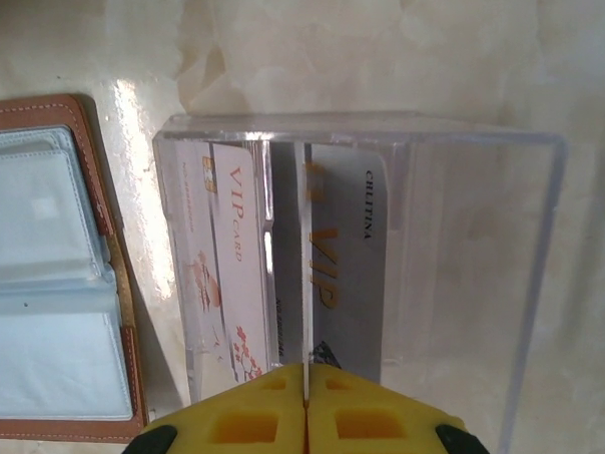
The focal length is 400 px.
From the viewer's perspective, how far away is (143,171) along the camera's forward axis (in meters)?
0.162

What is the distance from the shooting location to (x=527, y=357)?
0.166 m

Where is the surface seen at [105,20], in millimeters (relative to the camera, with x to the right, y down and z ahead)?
(-72, -75, 145)

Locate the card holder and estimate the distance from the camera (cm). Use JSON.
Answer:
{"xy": [44, 291], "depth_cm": 17.2}

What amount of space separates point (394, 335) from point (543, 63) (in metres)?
0.117

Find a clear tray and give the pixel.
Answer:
(476,291)

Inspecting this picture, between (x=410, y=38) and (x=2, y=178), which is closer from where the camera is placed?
(x=410, y=38)

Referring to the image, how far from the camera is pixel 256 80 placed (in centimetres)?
14.5

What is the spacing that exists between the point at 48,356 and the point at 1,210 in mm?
67

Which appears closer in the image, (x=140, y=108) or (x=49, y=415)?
(x=140, y=108)

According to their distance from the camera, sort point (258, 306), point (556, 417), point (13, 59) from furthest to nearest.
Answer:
point (556, 417) > point (13, 59) > point (258, 306)

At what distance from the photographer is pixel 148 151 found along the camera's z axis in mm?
159

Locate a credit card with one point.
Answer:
(306, 272)

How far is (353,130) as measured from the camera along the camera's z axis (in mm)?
141

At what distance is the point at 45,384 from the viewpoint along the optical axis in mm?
178

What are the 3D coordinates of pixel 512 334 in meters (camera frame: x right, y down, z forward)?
(0.089, 0.045, 0.164)

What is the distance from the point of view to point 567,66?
0.131m

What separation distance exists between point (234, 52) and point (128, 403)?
0.511 feet

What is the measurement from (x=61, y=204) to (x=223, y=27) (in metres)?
0.095

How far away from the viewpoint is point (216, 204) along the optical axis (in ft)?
0.437
